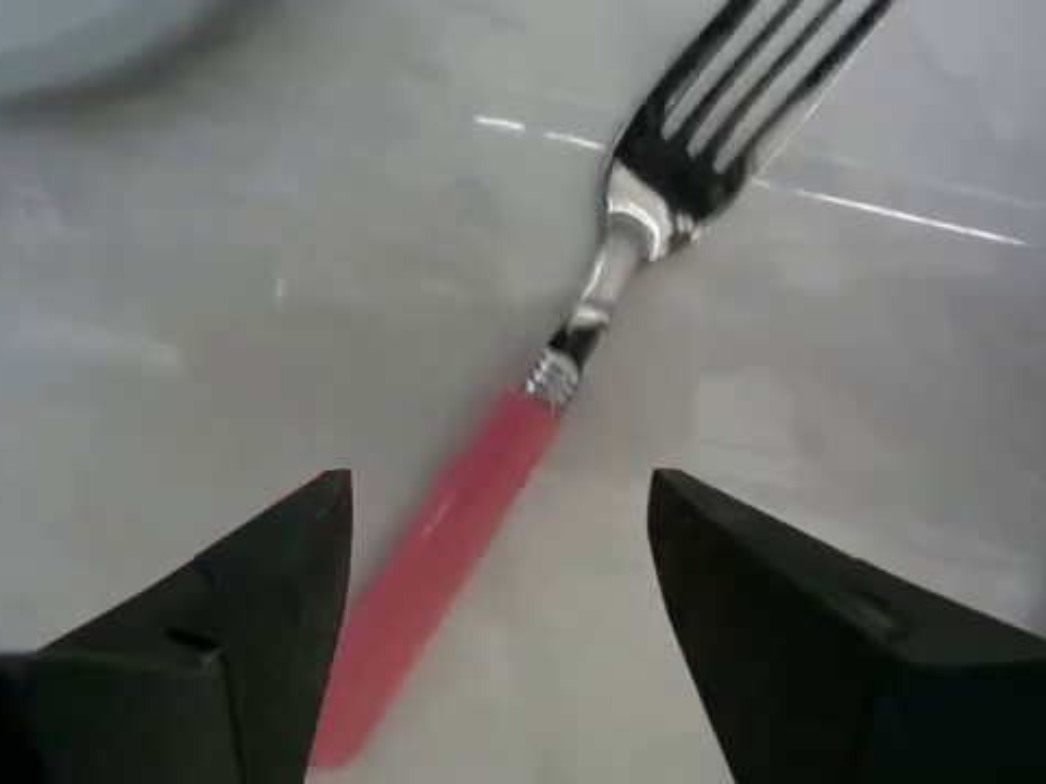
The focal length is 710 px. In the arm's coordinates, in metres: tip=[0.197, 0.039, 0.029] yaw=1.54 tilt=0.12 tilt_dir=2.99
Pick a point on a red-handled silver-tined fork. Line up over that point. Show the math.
Red-handled silver-tined fork: pixel (508, 445)
Where the gripper would land: (497, 437)
Error right in the picture ≈ 0.003 m
Error up in the picture ≈ -0.001 m
Picture right, in the arm's axes = (cos(yaw), sin(yaw)) = (cos(1.54), sin(1.54)) = (0.031, 1.000)
Picture up, in the arm's axes = (-sin(yaw), cos(yaw)) = (-1.000, 0.031)
Move = error right × picture right + error up × picture up = 0.003 × (0.031, 1.000) + (-0.001) × (-1.000, 0.031) = (0.001, 0.003) m
New position = tip + move = (0.197, 0.039) + (0.001, 0.003) = (0.198, 0.042) m
Distance to move = √(0.001² + 0.003²) = 0.003 m
Already lined up (within 0.02 m)? 0.003 < 0.02, so yes
